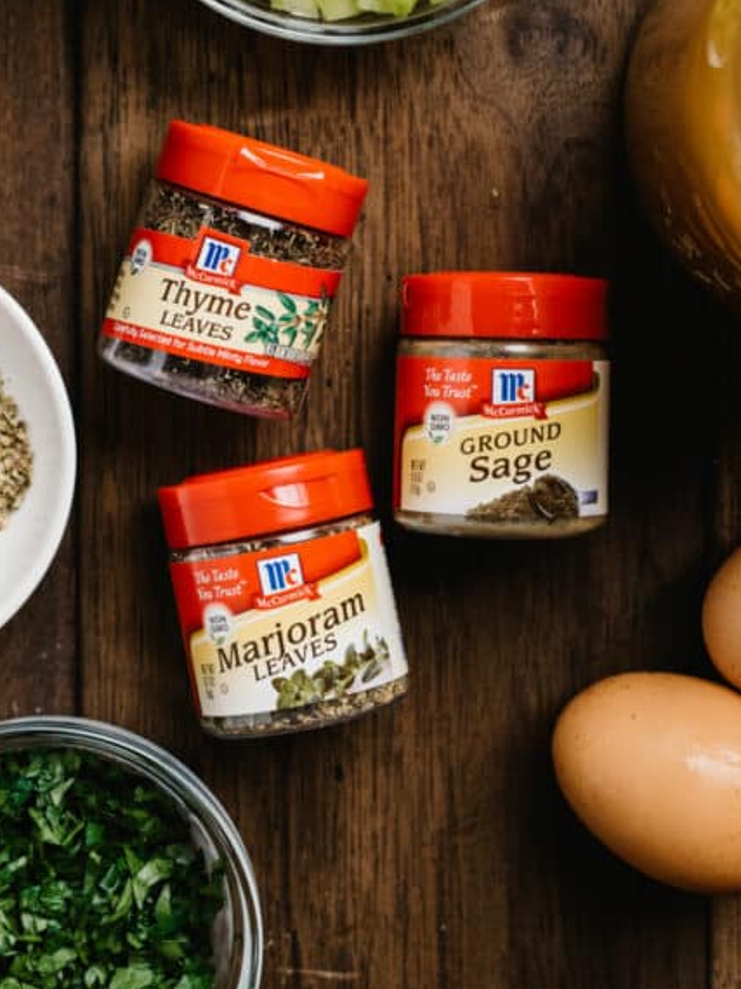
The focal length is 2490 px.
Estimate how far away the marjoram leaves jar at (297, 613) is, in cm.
51.1
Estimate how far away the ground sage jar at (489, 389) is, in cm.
51.6
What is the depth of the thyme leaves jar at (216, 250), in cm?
50.9
